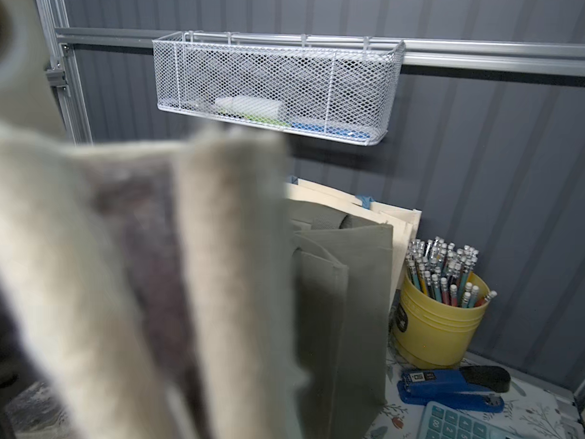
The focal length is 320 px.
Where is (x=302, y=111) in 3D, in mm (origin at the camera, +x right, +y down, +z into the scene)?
(12, -151, 483)

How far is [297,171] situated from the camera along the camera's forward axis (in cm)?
62.9

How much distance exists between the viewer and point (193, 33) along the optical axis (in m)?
0.572

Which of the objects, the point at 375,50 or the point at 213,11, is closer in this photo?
the point at 375,50

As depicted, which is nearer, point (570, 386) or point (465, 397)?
point (465, 397)

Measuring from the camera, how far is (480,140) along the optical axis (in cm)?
49.4

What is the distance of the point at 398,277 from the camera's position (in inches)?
20.28

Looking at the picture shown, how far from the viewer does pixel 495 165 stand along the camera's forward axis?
0.500 metres

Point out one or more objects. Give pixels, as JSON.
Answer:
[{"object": "bag", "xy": [356, 321]}]

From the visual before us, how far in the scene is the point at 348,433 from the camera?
40.5 centimetres

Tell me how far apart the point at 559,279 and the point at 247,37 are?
601mm

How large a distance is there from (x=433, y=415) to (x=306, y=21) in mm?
591

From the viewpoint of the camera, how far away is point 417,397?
512 millimetres

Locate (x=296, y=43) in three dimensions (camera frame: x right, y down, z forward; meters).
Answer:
(0.003, -0.262, 0.513)

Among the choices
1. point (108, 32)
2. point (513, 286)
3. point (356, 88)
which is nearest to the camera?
point (356, 88)

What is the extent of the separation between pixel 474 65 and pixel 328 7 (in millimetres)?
221

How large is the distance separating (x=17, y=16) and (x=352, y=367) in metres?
0.394

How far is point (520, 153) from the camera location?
483mm
